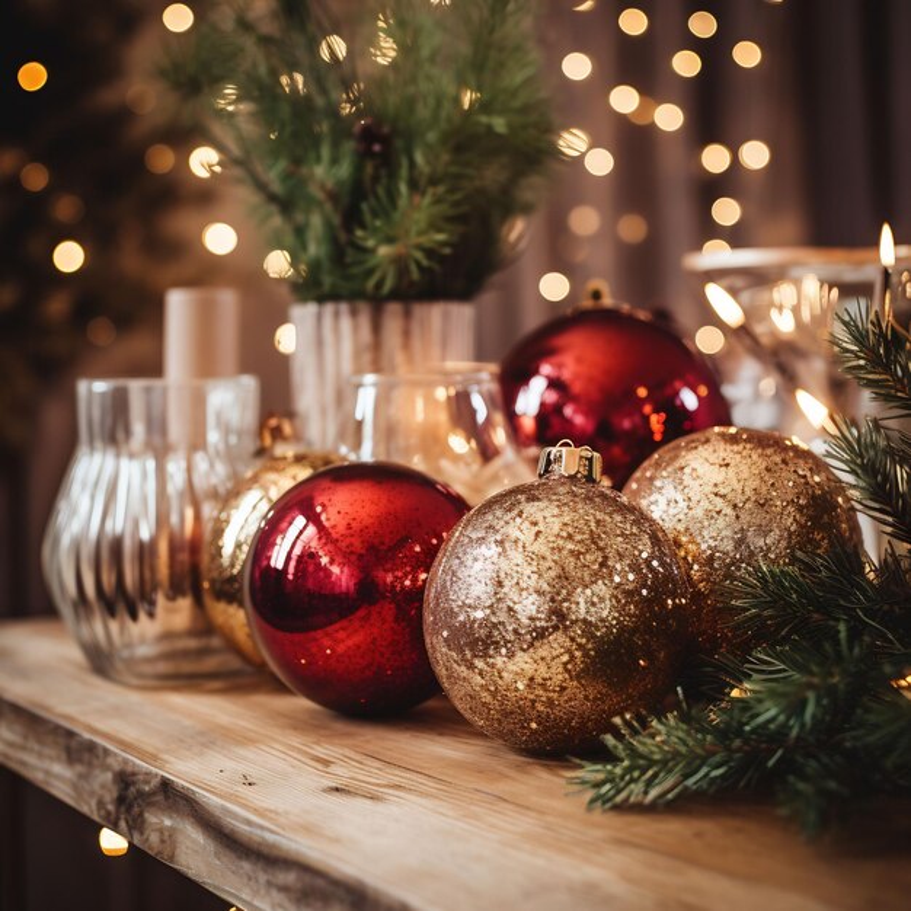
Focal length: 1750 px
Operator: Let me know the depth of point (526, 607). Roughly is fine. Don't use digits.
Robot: Fifty-one centimetres
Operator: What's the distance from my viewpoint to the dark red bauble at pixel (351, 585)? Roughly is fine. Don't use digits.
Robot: Fifty-six centimetres
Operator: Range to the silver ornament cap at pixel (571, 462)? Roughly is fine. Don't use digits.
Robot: Fifty-four centimetres
